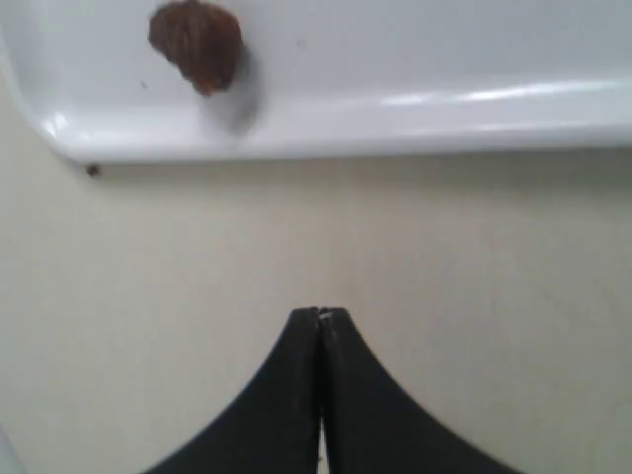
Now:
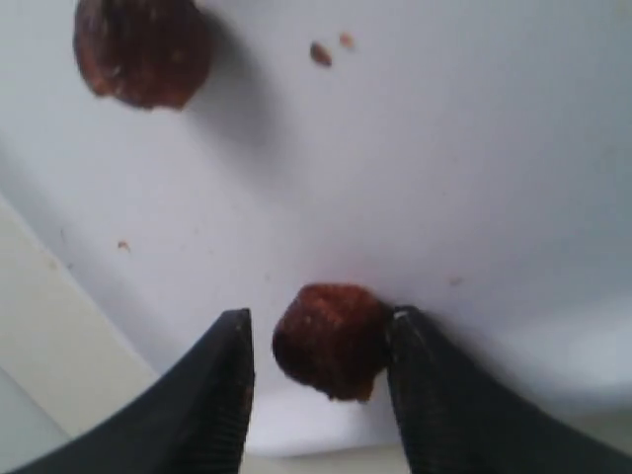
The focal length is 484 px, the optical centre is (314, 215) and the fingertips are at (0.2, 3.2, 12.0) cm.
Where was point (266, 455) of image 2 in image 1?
[53, 149]
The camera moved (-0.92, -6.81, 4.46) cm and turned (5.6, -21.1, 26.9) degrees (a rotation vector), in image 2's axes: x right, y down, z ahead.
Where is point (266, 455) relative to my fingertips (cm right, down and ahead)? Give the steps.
In image 1: (53, 149)
Lens distortion: small
Without the rotation = (53, 149) rotated by (-5.6, 21.1, -26.9) degrees = (256, 273)
Shift in y = 273 - 455 = -182 px
Pixels from centre = 273 - 215 = 58 px
Depth = (focal length * move down - pixels from centre * move ahead) / shift = (484 * (-6.81) - 58 * 4.46) / (-182) = (-3296.04 - 258.68) / (-182) = -3554.72 / (-182) = 19.5 cm
Right of the camera = (x - centre x) * depth / focal length = (266 - 314) * 19.5 / 484 = -1.9 cm
Down from the camera = (y - centre y) * depth / focal length = (455 - 215) * 19.5 / 484 = 9.7 cm
Offset = (right, down, depth) - fingertips = (-1.9, 9.7, 19.5) - (0.2, 3.2, 12.0) = (-2.1, 6.5, 7.5) cm
If I closed now, would that point be between the fingertips? no
